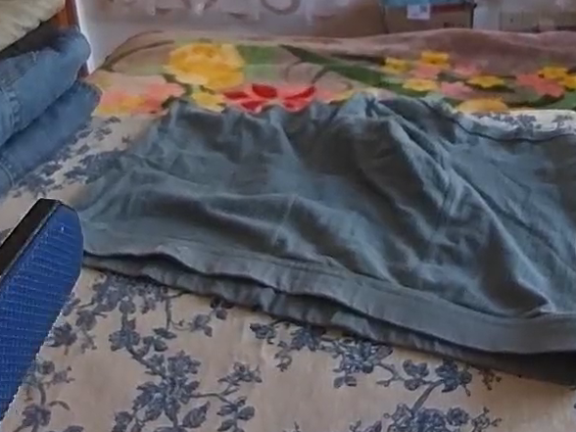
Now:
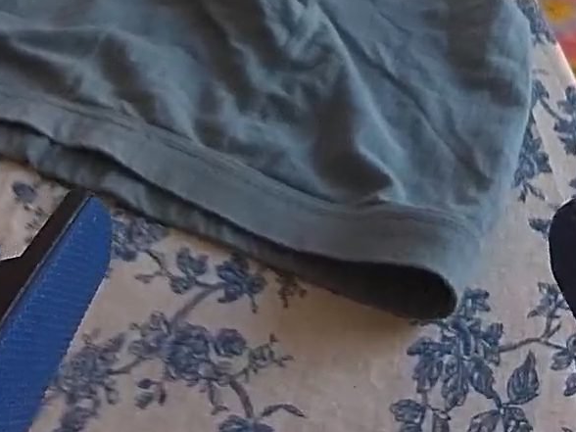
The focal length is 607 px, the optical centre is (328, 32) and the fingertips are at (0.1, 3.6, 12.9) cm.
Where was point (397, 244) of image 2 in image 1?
[561, 338]
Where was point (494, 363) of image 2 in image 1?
out of view
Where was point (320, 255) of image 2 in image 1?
[509, 352]
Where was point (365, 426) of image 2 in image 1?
out of view
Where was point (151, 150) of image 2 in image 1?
[364, 293]
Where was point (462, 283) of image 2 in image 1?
out of view
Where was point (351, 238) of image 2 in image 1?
[528, 339]
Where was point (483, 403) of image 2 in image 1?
out of view
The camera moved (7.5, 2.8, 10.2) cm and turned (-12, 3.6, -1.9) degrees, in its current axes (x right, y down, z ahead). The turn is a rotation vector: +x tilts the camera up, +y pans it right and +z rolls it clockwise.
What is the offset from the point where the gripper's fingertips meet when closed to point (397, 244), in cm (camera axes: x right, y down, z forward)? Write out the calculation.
Match in image 1: (561, 338)
Lens distortion: too large to triangulate
Depth ≈ 19.9 cm
Right of the camera ≈ 2.4 cm
Down from the camera ≈ 7.3 cm
From the fingertips = (right, down, depth) - fingertips = (2.4, 7.3, 19.9) - (0.1, 3.6, 12.9) = (2.3, 3.7, 7.0) cm
If I closed now, would that point be between the fingertips? no
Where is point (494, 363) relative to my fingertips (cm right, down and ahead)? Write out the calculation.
Match in image 1: out of view, so can't triangulate
Depth ≈ 17.4 cm
Right of the camera ≈ 5.5 cm
Down from the camera ≈ 11.0 cm
From the fingertips = (right, down, depth) - fingertips = (5.5, 11.0, 17.4) - (0.1, 3.6, 12.9) = (5.4, 7.4, 4.5) cm
If I closed now, would that point be between the fingertips? no
